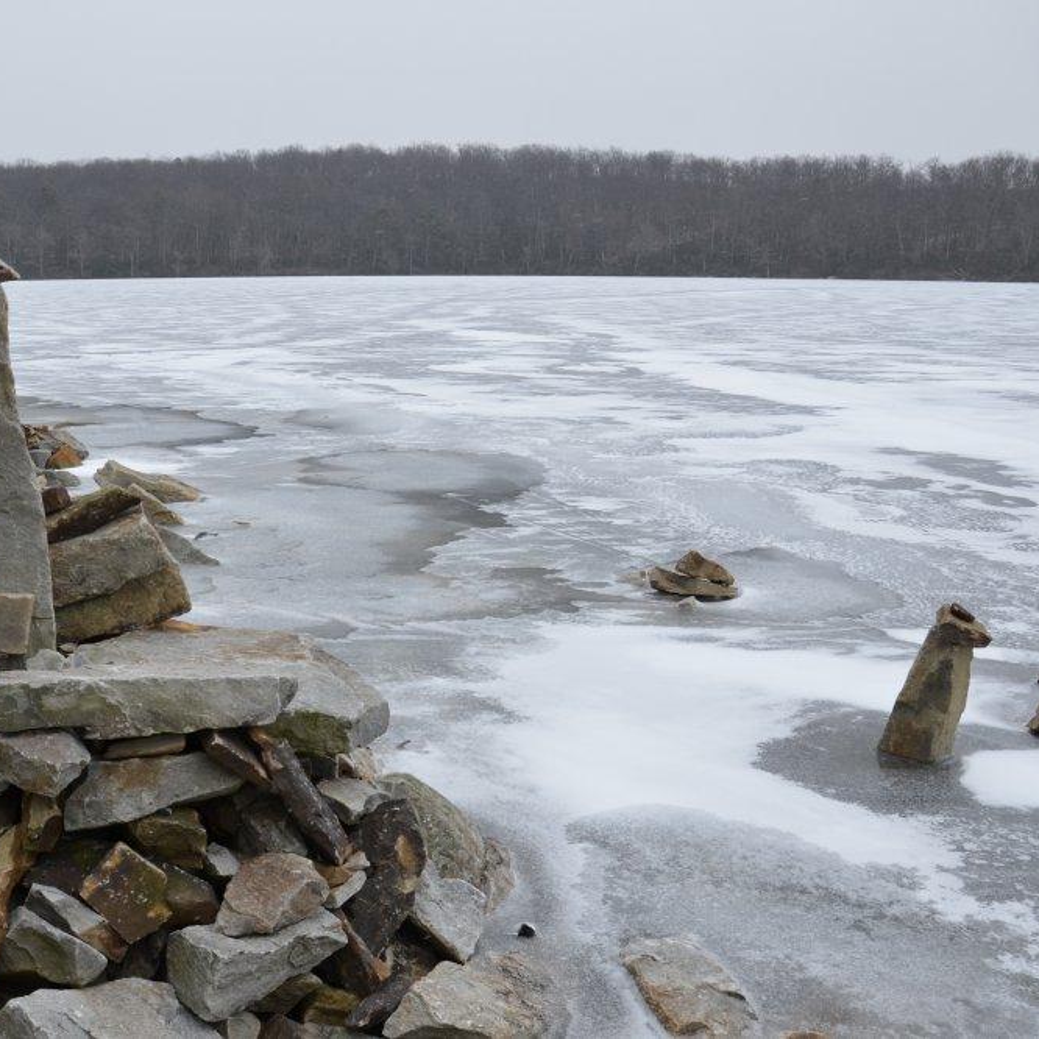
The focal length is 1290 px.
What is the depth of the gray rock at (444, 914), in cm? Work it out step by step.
Opposite edges: (414, 899), (483, 932)
Actual span: about 25.9 cm
Span in the image = sqrt((483 - 414)^2 + (932 - 899)^2) = 76 px
Distance = focal length * actual span / span in the image = 1290 * 25.9 / 76 = 439.6 cm
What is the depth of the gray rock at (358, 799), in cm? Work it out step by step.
Opposite edges: (320, 781), (354, 825)
Actual span: about 18.7 cm
Span in the image = sqrt((354 - 320)^2 + (825 - 781)^2) = 56 px
Distance = focal length * actual span / span in the image = 1290 * 18.7 / 56 = 430.8 cm
